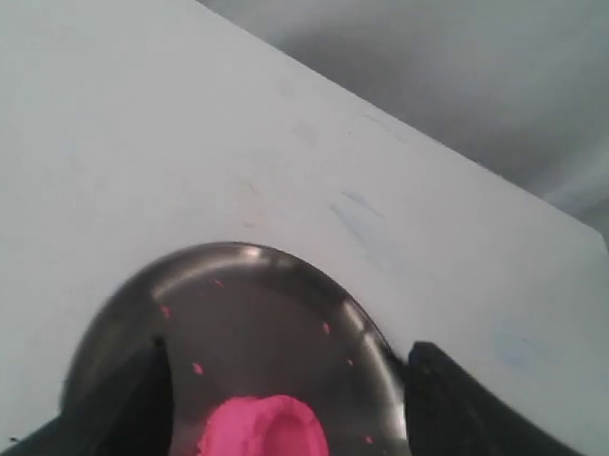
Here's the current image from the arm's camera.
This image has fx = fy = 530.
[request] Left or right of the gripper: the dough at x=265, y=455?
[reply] left
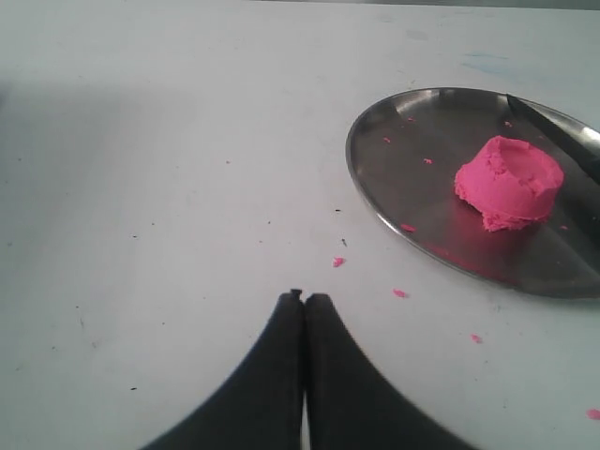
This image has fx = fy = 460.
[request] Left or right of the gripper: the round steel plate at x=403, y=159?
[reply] right
